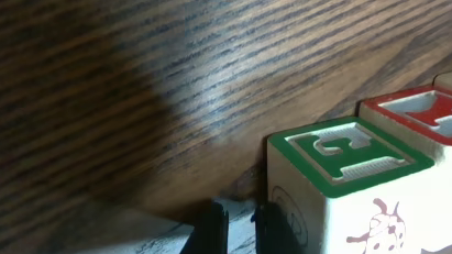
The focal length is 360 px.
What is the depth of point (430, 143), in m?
0.083
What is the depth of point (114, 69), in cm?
7.6
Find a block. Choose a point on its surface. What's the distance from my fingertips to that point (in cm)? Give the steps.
Where the fingertips would meet: at (235, 221), depth ~ 9.5 cm
Block: at (343, 170), depth ~ 8.0 cm
Ahead = object depth - fingertip depth = 8.0 - 9.5 = -1.5 cm
Right of the fingertips ~ 2.4 cm
Down from the fingertips ~ -1.7 cm
Straight-line distance = sqrt(ahead**2 + right**2 + down**2) = sqrt((-1.5)**2 + 2.4**2 + (-1.7)**2) = 3.3 cm
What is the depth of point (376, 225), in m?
0.078
